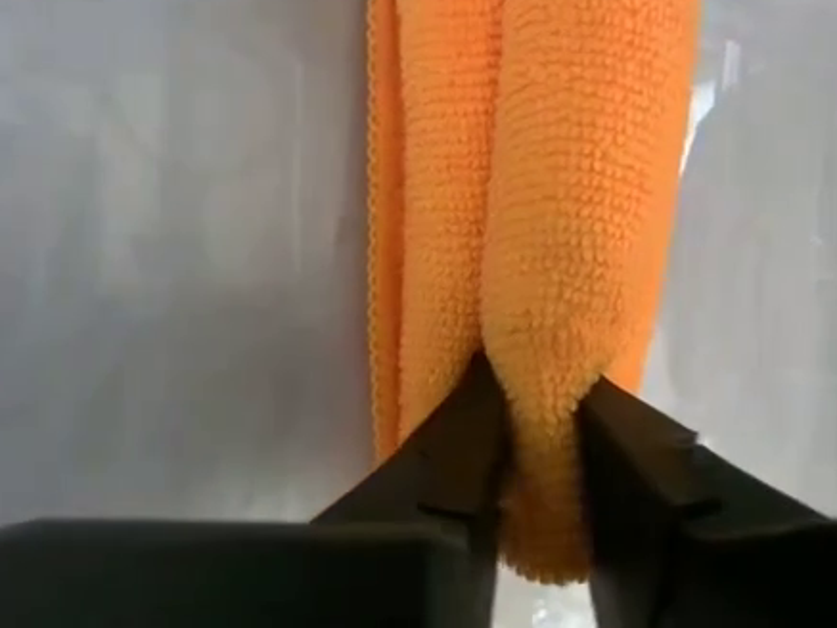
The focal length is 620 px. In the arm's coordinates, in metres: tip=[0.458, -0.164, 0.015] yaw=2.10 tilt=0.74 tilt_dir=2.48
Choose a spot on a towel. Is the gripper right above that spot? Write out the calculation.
Towel: at (533, 33)
Going straight down, the gripper lands at: (478, 383)
Offset right in the image ≈ -0.009 m (as if seen from straight overhead; perspective puts the point's pixel right of the landing spot)
Offset up in the image ≈ 0.058 m
Image right, in the arm's axes = (cos(yaw), sin(yaw)) = (cos(2.10), sin(2.10)) = (-0.505, 0.863)
Image up, in the arm's axes = (-sin(yaw), cos(yaw)) = (-0.863, -0.505)
Move = offset right * image right + offset up * image up = -0.009 * (-0.505, 0.863) + 0.058 * (-0.863, -0.505) = (-0.046, -0.037) m
Goal = tip + move = (0.458, -0.164) + (-0.046, -0.037) = (0.412, -0.201) m
Distance to move = sqrt((-0.046)^2 + (-0.037)^2) = 0.059 m
Lined up (within 0.02 m)? 0.059 >= 0.02, so no
